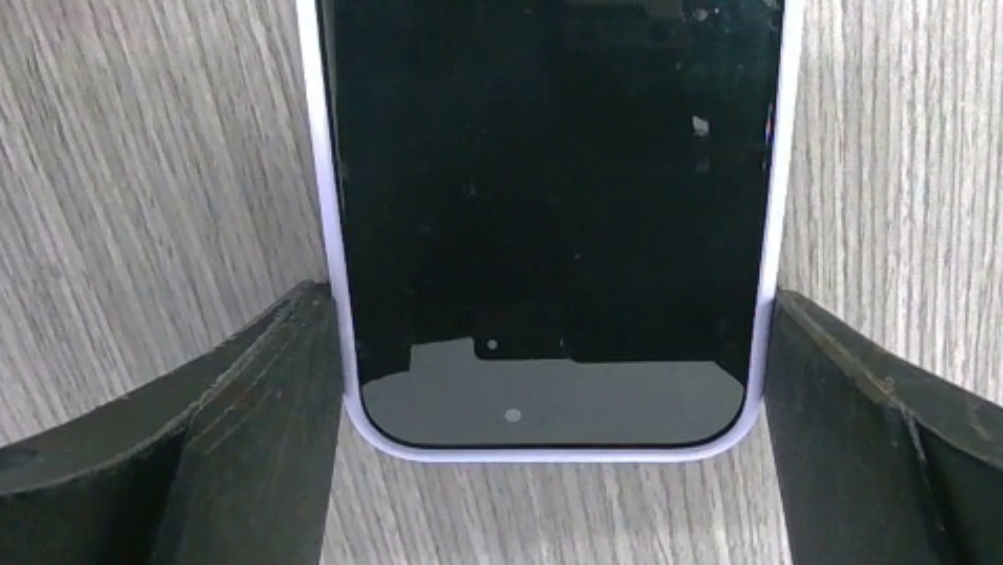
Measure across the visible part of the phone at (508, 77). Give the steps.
Physical span ~ 7.4 cm
Edges: (305, 77), (794, 77)
Apparent span = 794 - 305 = 489 px
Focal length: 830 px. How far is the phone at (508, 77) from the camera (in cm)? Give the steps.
Distance = focal length * physical span / apparent span = 830 * 7.4 / 489 = 12.6 cm
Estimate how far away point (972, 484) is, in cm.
7.1
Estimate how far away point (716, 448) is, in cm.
14.7
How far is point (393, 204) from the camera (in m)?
0.130
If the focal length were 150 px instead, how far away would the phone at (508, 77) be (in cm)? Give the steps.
Distance = focal length * physical span / apparent span = 150 * 7.4 / 489 = 2.3 cm
